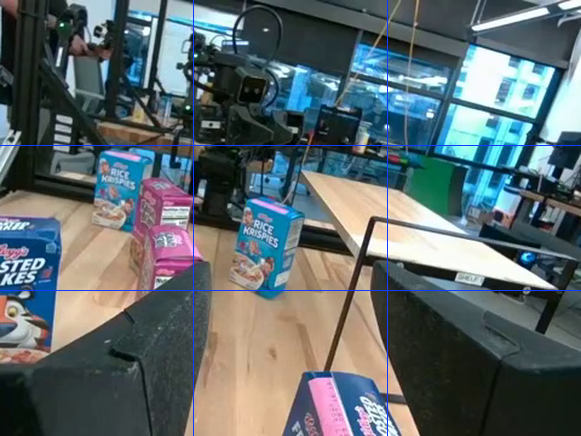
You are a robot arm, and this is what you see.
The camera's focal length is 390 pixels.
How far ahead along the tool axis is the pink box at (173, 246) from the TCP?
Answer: 8.4 inches
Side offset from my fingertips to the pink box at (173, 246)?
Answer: Left: 3.5 inches
